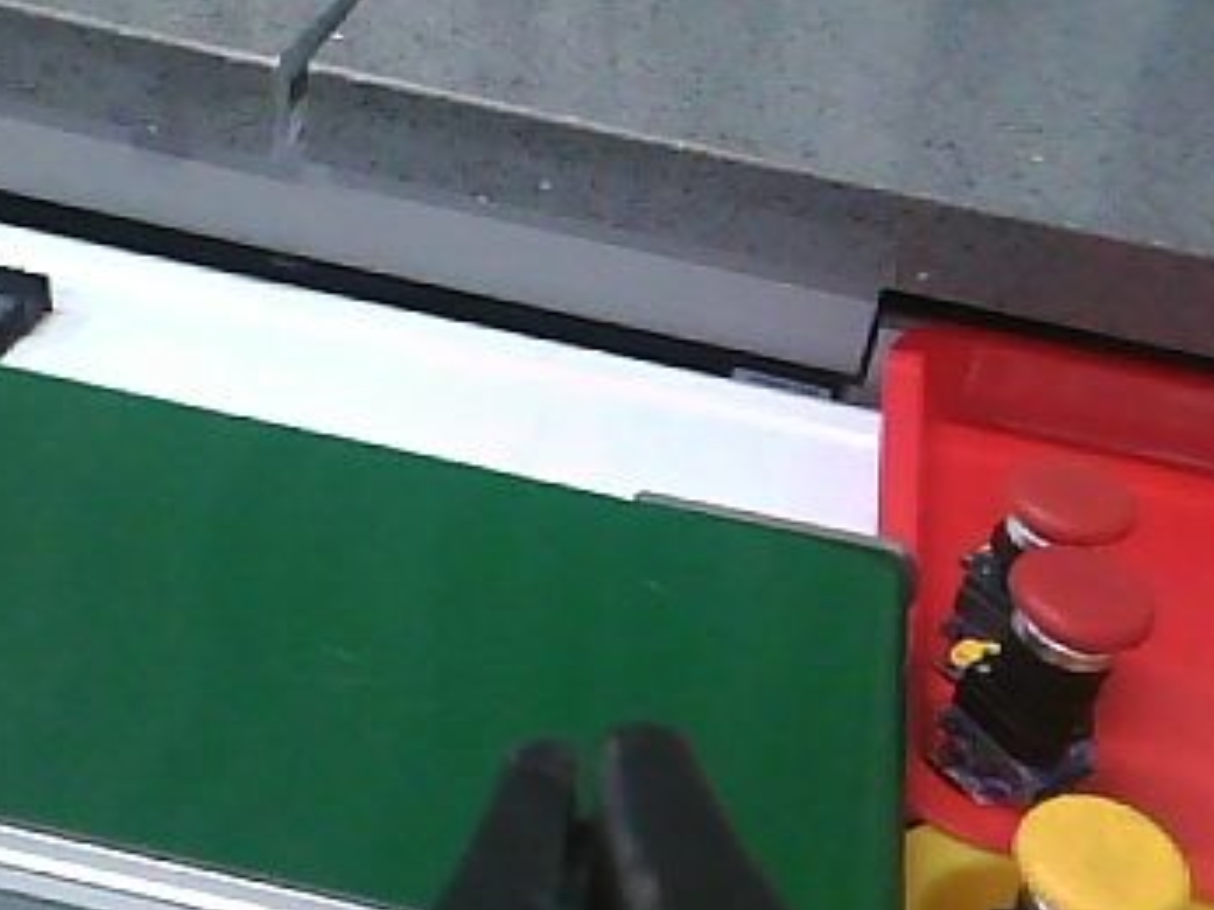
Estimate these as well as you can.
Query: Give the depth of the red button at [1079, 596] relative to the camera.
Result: 0.446 m
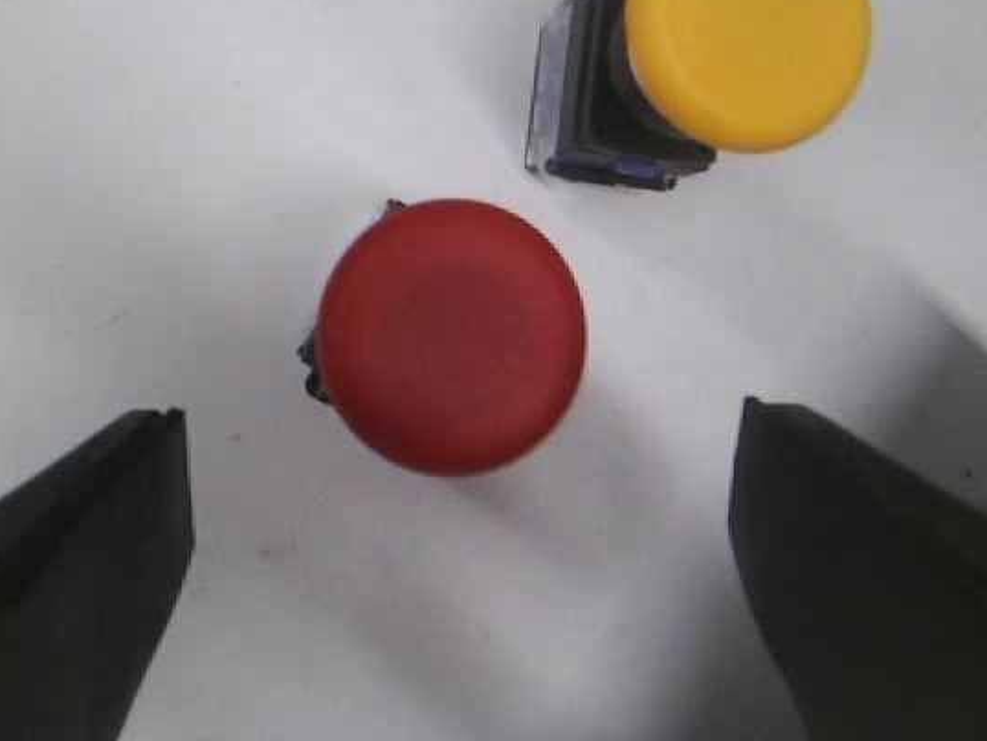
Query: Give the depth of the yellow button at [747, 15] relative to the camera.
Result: 0.134 m
